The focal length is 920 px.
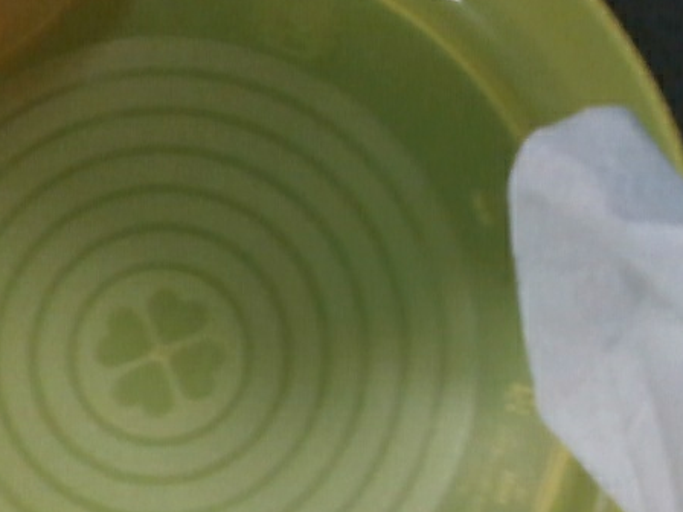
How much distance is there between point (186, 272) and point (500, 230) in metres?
0.057

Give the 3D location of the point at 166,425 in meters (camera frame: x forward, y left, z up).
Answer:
(0.167, 0.031, -0.031)

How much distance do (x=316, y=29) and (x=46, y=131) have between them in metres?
0.052

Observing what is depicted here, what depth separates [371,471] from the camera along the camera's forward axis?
0.540ft

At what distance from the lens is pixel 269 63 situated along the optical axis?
0.549 feet

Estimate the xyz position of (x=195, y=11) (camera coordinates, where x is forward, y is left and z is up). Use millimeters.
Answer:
(168, 26, 44)

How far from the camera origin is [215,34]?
168 millimetres

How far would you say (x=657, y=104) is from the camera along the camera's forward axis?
0.145 metres

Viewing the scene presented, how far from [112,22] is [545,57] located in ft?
0.250

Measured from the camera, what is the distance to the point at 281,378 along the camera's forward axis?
0.544 ft

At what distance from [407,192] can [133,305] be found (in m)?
0.053

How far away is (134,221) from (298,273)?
0.031 meters

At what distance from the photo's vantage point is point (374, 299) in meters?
0.165

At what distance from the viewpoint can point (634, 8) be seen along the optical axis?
0.166 m

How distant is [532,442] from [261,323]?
0.052 m

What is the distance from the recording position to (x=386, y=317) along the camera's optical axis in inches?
6.50

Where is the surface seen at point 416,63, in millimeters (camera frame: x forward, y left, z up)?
(166, -13, 34)

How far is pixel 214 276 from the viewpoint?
0.167m
